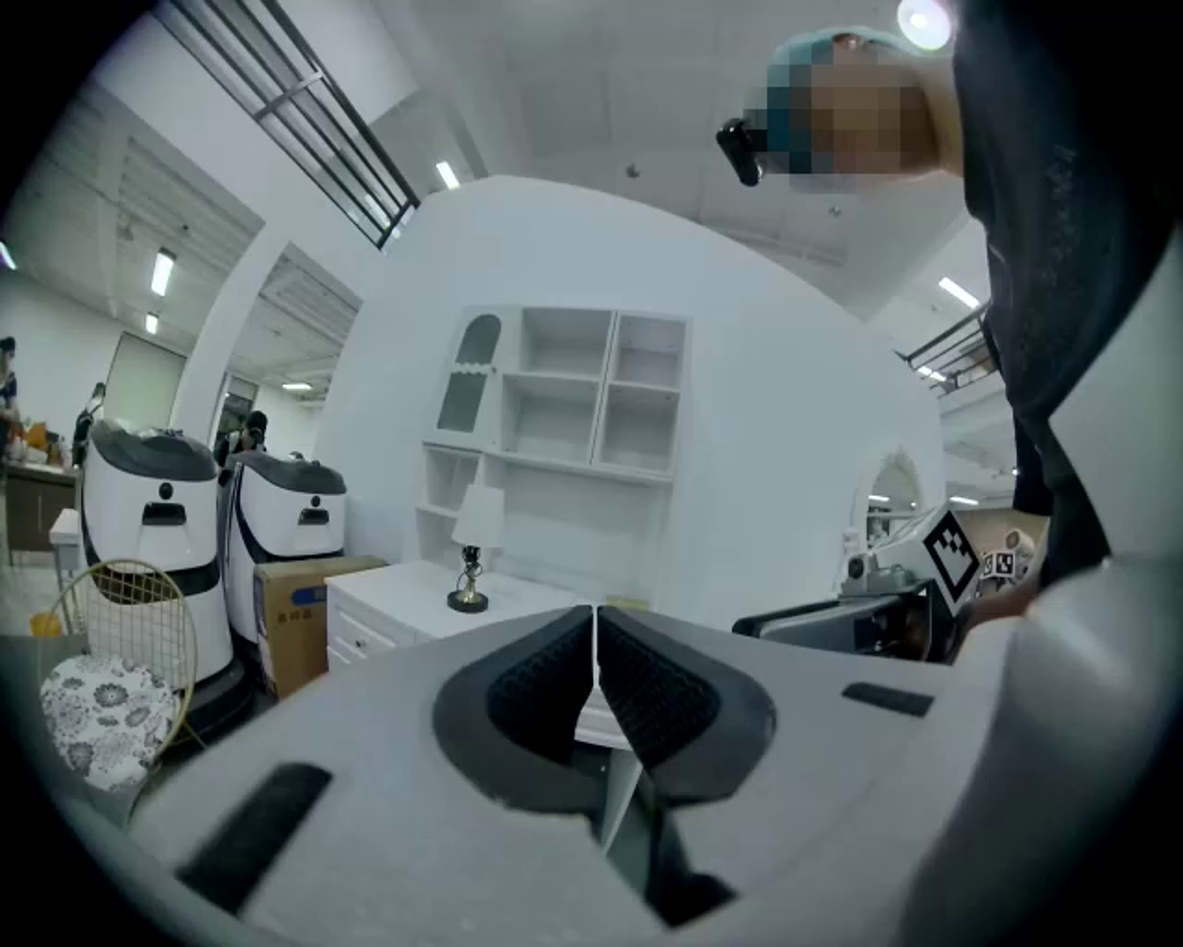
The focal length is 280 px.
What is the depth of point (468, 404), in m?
1.013
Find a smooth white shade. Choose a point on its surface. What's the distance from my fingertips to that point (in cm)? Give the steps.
Where the fingertips would meet: at (612, 599), depth ≈ 11.0 cm
Smooth white shade: at (483, 511), depth ≈ 76.9 cm
Ahead = object depth - fingertip depth = 76.9 - 11.0 = 65.9 cm
Right of the fingertips ≈ -32.4 cm
Down from the fingertips ≈ 6.4 cm
Distance = √(ahead² + right² + down²) = √(65.9² + (-32.4)² + 6.4²) = 73.7 cm
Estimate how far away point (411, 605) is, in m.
0.670
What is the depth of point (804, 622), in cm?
13.7
